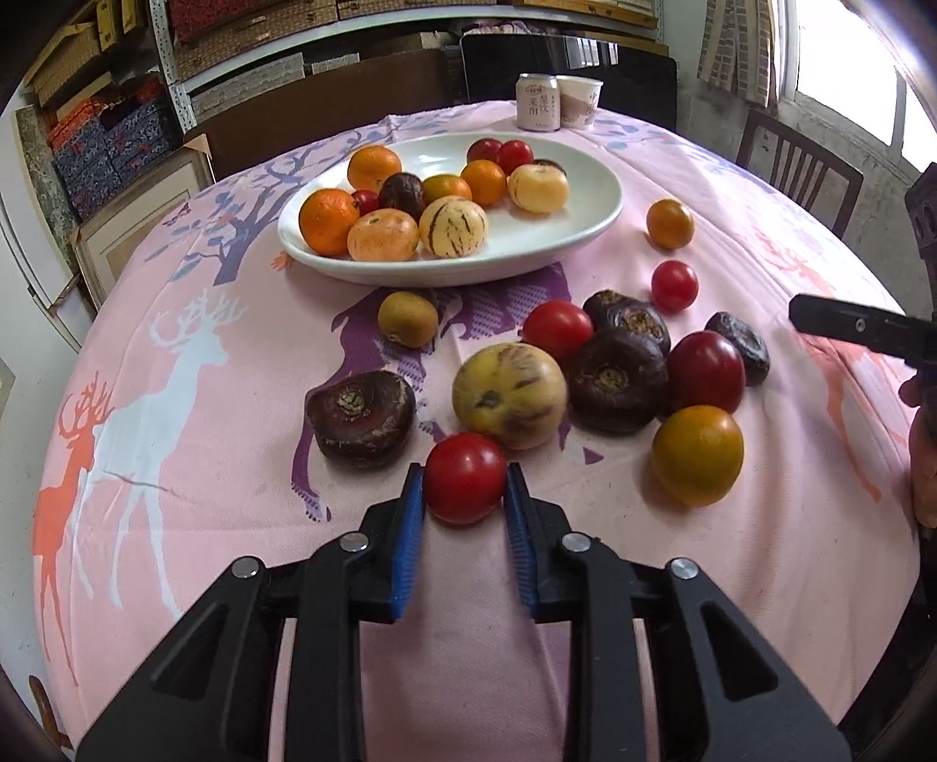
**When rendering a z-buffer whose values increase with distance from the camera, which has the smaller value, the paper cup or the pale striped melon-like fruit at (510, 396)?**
The pale striped melon-like fruit

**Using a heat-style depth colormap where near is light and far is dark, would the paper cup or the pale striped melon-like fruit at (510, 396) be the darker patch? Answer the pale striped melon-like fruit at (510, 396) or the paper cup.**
The paper cup

